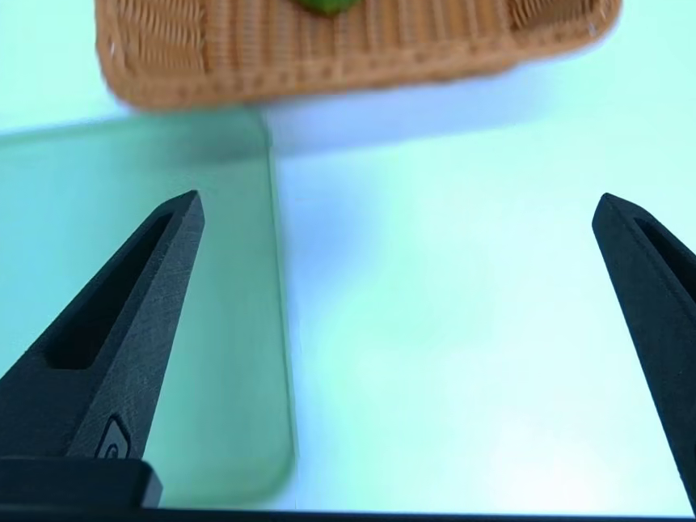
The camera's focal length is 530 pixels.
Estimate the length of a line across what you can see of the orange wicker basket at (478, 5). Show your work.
Real size ≈ 29.2 cm
Opposite edges: (97, 24), (611, 24)
Size in pixels = 611 − 97 = 514 px
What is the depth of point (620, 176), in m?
0.355
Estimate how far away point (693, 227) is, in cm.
34.5
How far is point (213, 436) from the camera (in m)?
0.341
